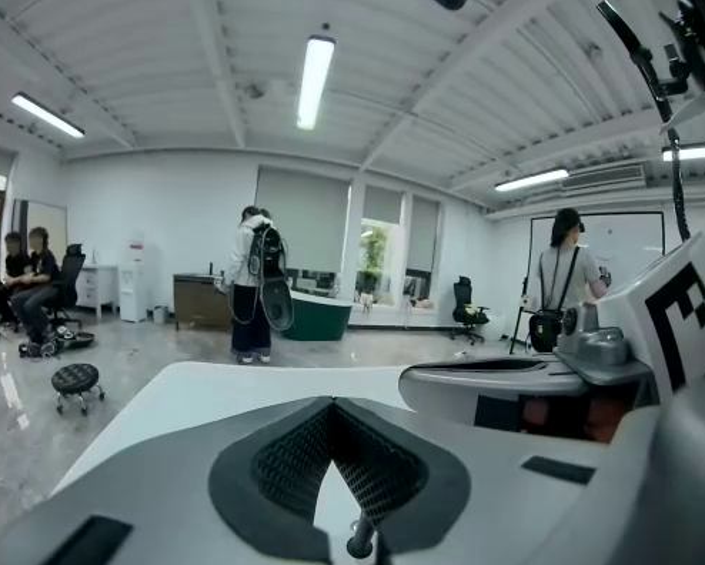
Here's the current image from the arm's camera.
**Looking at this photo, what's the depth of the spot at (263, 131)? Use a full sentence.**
The spot at (263, 131) sits 9 ft from the camera.

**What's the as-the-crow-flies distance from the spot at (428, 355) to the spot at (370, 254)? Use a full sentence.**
The spot at (428, 355) and the spot at (370, 254) sit about 6 ft from each other.

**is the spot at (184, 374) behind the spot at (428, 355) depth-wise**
No

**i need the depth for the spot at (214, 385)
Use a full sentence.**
From the look of it, the spot at (214, 385) is 2 ft from the camera.

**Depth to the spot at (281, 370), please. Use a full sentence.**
In this image, the depth of the spot at (281, 370) is roughly 3 ft.

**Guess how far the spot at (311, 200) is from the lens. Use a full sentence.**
Seen from the camera, the spot at (311, 200) lies at a depth of 11 ft.

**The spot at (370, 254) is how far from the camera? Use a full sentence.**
Looking through the camera, the spot at (370, 254) is about 13 ft away.

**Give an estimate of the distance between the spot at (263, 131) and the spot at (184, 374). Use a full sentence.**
The estimated distance from the spot at (184, 374) to the spot at (263, 131) is 11 ft.

